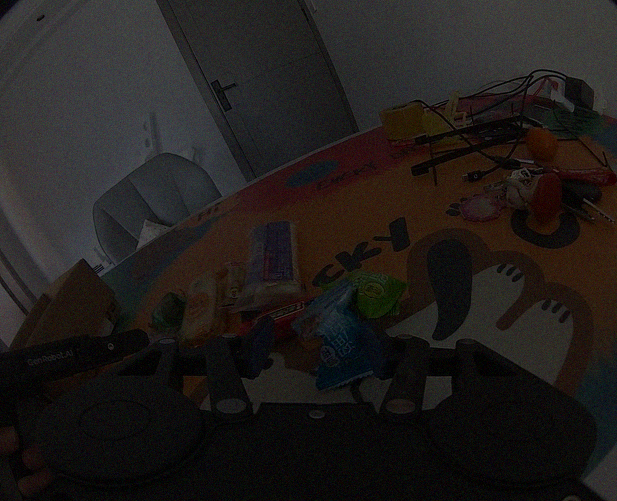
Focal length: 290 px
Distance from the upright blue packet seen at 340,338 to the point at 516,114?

It comes to 0.455 meters.

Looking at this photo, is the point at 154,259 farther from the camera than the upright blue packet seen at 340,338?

yes

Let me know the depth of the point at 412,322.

Roughly 0.178 meters.

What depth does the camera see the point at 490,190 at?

Somewhere near 0.243 meters.

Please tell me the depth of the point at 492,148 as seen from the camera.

Maybe 0.310 meters.

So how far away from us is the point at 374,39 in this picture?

The depth is 0.999 meters.

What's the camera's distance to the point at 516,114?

Estimated at 0.339 meters.

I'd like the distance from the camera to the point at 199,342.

Maybe 0.217 meters.

